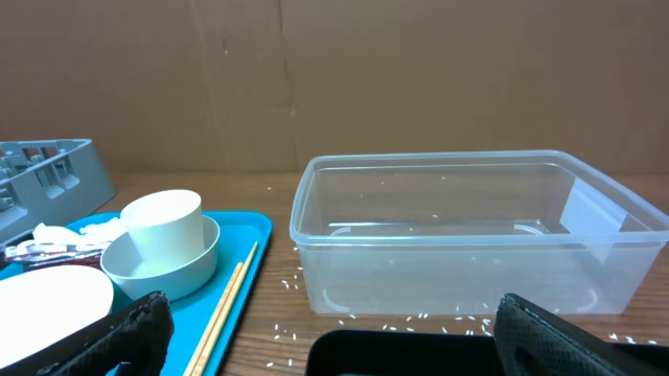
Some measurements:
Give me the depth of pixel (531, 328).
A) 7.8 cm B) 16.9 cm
A
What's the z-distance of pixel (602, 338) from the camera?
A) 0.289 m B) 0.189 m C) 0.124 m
A
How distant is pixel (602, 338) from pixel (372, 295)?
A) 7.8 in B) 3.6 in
A
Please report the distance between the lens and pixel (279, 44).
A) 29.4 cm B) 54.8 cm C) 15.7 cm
B
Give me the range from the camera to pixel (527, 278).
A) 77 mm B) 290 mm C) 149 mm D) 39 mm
B
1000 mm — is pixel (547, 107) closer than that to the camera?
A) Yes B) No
A
